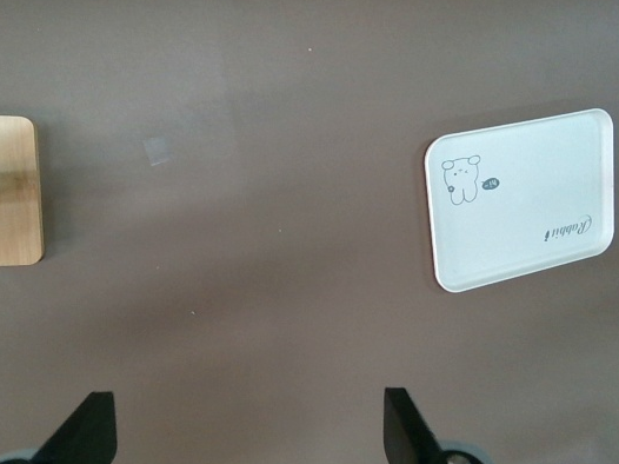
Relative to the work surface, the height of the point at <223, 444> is 0.0 cm.
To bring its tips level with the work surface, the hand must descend 39.7 cm.
